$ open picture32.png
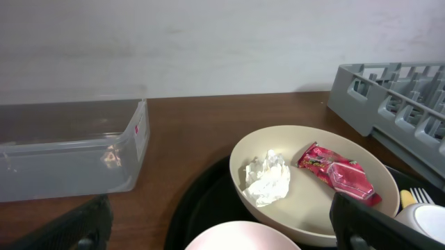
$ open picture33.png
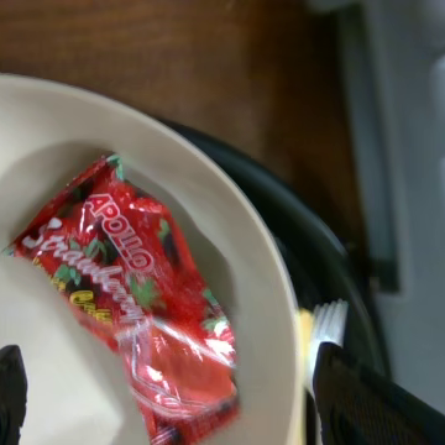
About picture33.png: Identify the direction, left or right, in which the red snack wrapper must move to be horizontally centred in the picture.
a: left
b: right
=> b
